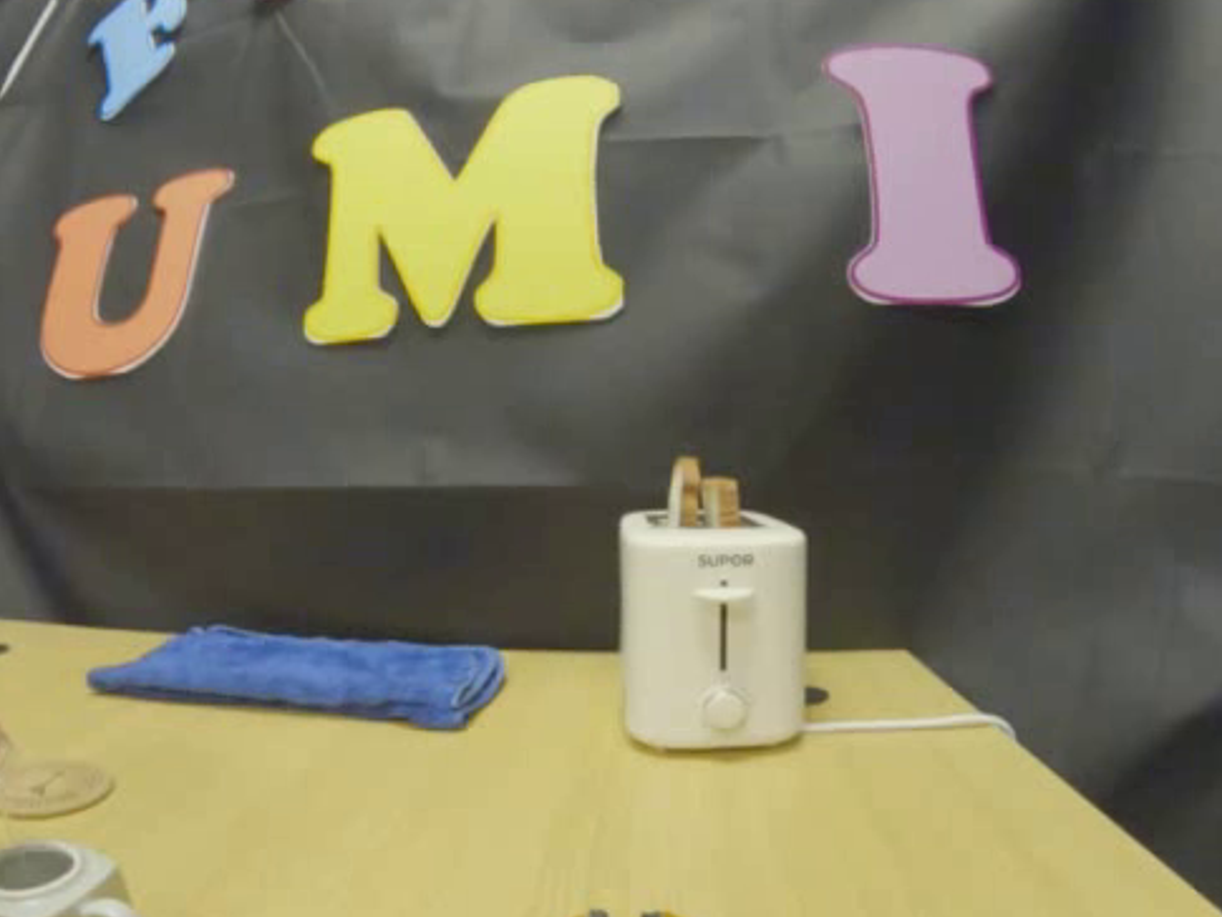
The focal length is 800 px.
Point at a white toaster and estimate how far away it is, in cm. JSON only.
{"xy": [714, 628], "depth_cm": 49.8}
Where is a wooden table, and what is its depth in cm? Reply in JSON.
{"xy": [782, 900], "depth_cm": 31.7}
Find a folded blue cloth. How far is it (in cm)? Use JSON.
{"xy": [303, 673], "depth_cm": 60.5}
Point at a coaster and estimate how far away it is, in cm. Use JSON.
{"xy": [44, 792], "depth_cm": 36.7}
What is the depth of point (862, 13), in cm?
58.6
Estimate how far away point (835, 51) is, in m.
0.60
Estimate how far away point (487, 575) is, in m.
0.75
